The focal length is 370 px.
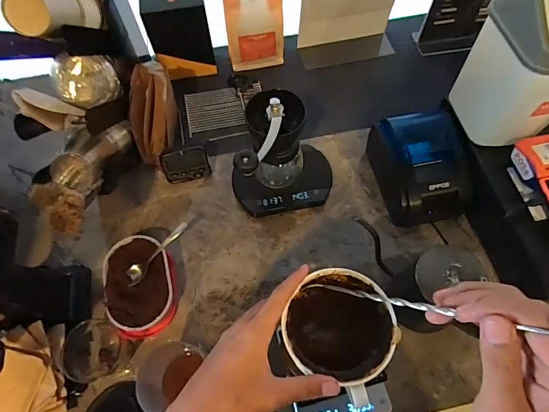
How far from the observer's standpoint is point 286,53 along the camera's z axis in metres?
0.826

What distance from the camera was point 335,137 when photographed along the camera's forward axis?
732 millimetres

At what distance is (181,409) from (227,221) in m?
0.364

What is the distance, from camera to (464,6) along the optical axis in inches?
29.60

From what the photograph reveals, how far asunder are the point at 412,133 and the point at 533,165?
0.577ft

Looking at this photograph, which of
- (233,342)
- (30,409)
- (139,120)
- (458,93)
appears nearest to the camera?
(233,342)

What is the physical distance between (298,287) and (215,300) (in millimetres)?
253

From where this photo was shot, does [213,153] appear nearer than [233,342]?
No

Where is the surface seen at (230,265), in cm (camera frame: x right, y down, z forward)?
(-7.4, 10.1, 62.2)

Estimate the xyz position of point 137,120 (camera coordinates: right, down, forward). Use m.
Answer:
(-0.246, -0.153, 0.656)

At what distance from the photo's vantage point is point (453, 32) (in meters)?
0.788

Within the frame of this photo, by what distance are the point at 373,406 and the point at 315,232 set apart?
10.89 inches

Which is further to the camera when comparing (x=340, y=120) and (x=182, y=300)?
(x=340, y=120)

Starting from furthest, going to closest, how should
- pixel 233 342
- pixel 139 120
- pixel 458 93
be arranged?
pixel 139 120 > pixel 458 93 > pixel 233 342

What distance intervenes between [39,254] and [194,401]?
18.23 inches

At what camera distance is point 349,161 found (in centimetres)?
70.8

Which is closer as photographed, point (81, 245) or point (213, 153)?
point (213, 153)

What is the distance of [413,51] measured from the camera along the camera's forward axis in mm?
829

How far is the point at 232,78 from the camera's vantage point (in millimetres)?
705

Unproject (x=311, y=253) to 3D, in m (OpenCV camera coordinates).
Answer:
(0.064, 0.081, 0.628)

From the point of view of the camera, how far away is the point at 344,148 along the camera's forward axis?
72.3 cm

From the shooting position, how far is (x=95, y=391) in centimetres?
53.7

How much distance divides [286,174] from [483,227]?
33.8 cm
